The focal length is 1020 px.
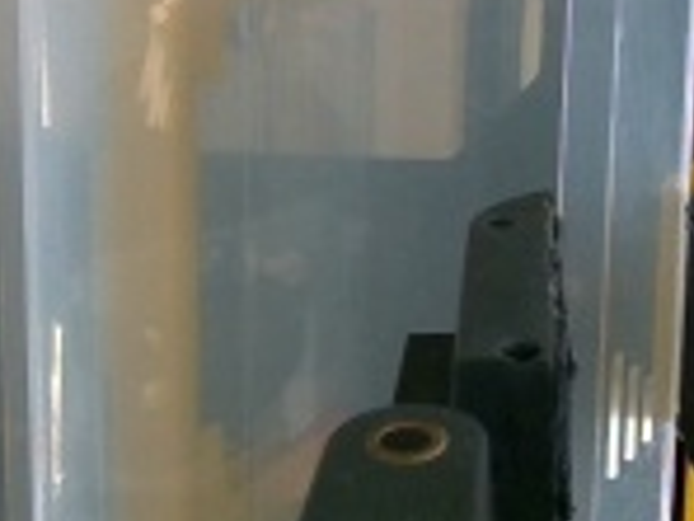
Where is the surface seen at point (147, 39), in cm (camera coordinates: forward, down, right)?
(14.9, -3.1, -2.7)

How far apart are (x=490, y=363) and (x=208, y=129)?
85mm

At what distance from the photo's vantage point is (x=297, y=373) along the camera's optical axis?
0.157 meters

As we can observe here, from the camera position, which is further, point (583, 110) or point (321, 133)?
point (321, 133)

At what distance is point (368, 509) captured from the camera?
67 millimetres

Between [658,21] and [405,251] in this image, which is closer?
[658,21]

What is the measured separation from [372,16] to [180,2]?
0.090ft

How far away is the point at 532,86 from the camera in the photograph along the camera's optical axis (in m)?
0.130

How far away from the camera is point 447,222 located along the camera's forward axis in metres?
0.143

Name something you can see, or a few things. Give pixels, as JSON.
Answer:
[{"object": "clear plastic drawer", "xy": [321, 199]}]

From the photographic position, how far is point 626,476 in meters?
0.090

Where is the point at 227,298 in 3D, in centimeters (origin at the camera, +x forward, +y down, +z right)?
(15.9, 0.5, -1.7)

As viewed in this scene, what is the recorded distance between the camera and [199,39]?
0.148m

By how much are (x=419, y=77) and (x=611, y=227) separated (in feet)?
0.177

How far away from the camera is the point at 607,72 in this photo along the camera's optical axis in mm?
89

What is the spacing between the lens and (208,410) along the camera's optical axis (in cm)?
16.3

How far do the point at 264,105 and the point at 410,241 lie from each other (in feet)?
0.093
